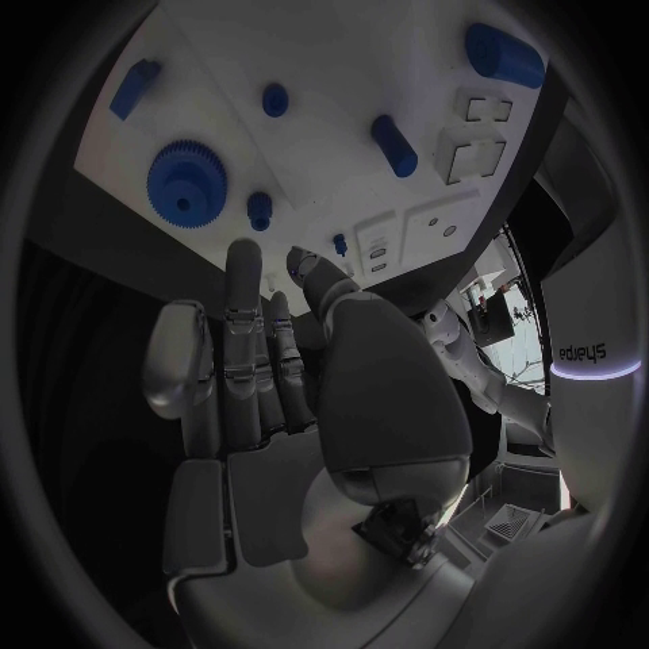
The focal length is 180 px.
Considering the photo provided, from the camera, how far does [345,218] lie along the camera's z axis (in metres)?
0.18

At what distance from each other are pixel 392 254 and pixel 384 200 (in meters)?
0.10

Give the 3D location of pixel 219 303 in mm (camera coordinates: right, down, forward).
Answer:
(-162, -25, 265)

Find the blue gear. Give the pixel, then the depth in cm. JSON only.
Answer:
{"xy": [187, 180], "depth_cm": 8.4}

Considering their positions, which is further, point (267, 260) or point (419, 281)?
point (419, 281)

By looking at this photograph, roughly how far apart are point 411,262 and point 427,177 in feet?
0.52

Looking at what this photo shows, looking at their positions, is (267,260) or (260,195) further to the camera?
(267,260)

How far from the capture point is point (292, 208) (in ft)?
0.51

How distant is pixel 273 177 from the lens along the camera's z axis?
124 millimetres

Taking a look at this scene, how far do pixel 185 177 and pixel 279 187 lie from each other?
74 mm

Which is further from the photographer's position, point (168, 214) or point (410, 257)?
point (410, 257)

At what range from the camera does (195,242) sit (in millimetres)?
151

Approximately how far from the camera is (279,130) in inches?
3.32

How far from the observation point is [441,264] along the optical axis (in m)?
0.34

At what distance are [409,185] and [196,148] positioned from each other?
0.624 ft

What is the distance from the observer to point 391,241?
0.737ft

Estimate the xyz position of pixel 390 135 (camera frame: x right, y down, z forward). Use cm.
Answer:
(4.2, -9.2, 8.3)

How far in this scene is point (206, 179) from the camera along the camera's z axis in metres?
0.09
